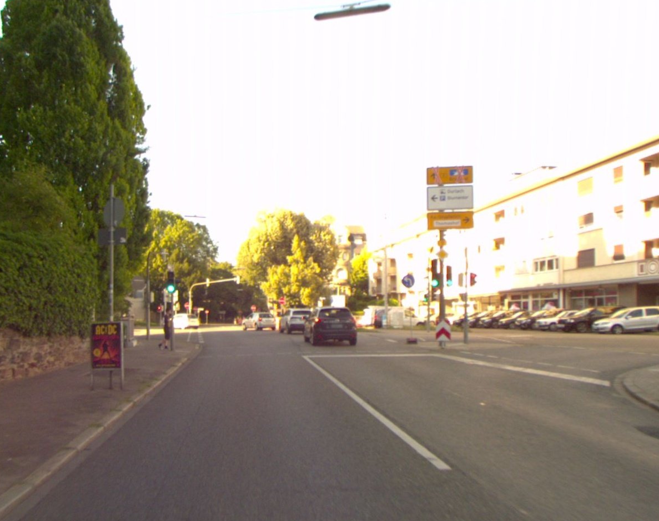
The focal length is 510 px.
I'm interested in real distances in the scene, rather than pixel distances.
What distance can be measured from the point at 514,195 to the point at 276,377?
4494 centimetres

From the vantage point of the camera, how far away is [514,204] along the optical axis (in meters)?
52.5

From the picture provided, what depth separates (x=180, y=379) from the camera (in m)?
12.1

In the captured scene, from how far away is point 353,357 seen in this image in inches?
647

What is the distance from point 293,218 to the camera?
72.7 meters

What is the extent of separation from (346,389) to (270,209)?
67.3 metres

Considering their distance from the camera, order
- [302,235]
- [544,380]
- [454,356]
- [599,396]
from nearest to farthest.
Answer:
[599,396], [544,380], [454,356], [302,235]

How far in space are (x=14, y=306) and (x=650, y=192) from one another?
39.7m

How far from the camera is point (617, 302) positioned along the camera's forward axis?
40564 millimetres

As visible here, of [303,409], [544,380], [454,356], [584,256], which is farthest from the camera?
[584,256]

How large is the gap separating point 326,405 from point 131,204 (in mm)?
23139

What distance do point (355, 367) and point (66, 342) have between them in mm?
7697

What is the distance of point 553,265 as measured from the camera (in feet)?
160

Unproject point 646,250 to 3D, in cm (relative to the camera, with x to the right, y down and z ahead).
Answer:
(2072, -35, 3842)

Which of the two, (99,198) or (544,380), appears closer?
(544,380)

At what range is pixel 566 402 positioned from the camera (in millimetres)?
9489

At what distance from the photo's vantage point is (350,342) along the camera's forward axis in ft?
68.2

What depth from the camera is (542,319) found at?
37.9 metres

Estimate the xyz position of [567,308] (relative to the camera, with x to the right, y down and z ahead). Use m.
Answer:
(18.62, 4.19, 44.58)

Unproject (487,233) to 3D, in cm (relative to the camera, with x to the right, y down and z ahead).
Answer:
(1565, -245, 5677)

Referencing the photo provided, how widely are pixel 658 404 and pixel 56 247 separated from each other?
12052 mm

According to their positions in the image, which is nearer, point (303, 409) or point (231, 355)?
point (303, 409)
